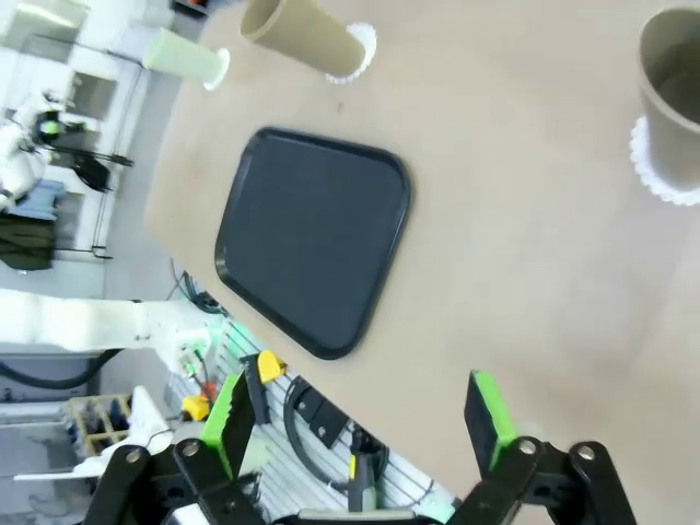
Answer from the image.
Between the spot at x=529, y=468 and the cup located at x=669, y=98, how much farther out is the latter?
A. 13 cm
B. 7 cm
A
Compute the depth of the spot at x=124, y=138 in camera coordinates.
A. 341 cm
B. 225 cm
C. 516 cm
A
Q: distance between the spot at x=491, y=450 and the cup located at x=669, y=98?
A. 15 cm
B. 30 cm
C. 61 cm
B
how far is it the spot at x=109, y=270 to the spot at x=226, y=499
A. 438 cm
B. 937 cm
A
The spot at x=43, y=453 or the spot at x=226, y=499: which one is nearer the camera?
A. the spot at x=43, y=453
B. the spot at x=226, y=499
B
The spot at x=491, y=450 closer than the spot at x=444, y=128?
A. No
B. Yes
B
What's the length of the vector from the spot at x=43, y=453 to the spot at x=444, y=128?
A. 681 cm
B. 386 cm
B
